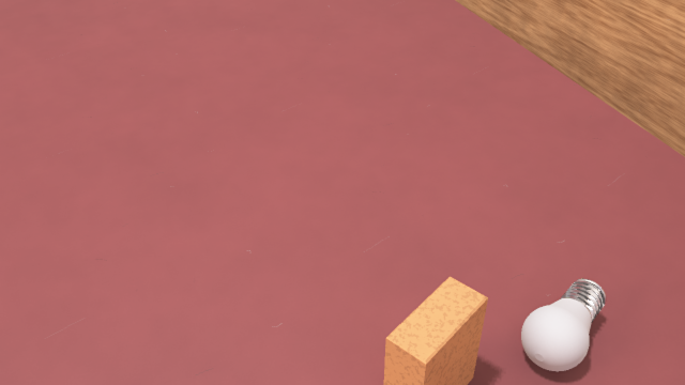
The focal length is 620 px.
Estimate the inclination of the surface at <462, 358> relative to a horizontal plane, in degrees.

90

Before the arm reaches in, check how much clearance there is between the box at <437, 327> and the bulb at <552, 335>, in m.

0.023

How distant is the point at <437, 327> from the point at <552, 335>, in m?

0.062

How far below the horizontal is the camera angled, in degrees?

38

